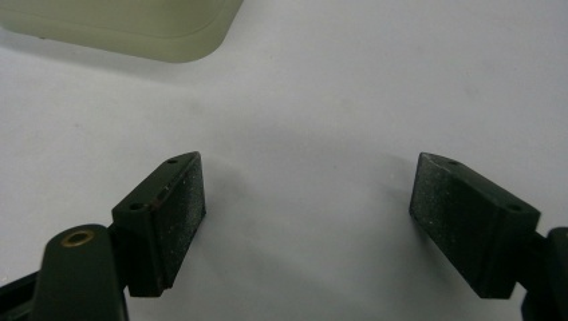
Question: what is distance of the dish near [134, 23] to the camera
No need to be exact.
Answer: Somewhere near 0.12 meters.

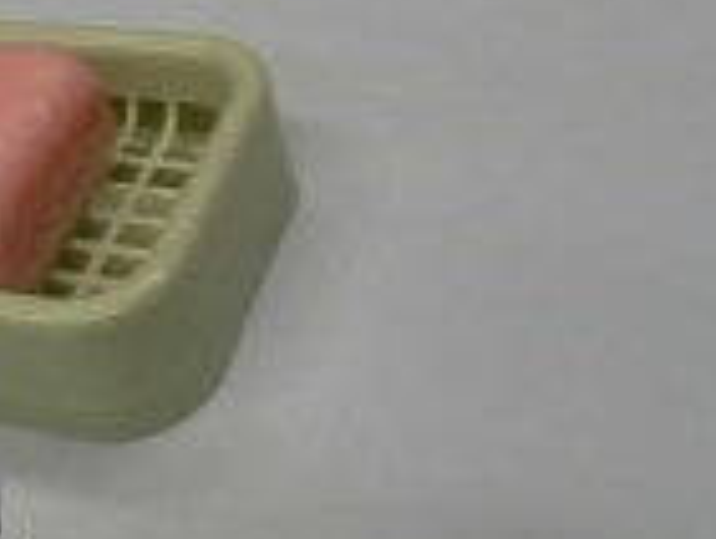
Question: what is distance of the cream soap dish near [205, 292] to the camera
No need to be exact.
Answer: Somewhere near 0.21 meters.

